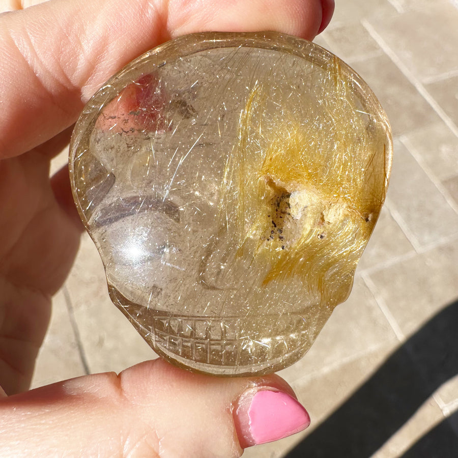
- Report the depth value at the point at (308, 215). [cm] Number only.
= 12.3
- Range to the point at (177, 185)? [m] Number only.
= 0.120
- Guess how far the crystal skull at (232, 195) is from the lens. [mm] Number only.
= 121
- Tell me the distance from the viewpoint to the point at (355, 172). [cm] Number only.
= 12.3
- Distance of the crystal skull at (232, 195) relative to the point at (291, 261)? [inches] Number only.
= 0.6
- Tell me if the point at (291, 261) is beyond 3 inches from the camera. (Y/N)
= Y
